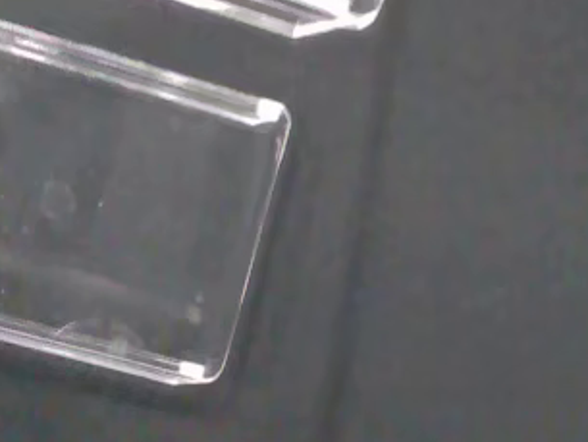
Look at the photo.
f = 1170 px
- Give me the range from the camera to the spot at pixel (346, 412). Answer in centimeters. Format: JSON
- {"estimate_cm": 36.2}
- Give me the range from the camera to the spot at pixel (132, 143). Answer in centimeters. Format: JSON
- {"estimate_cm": 38.2}
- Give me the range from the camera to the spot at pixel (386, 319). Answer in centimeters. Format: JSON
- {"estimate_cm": 37.7}
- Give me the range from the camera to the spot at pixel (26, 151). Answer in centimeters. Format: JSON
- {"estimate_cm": 37.4}
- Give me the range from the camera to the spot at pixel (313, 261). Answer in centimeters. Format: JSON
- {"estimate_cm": 37.9}
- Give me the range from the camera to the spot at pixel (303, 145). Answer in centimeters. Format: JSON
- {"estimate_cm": 39.5}
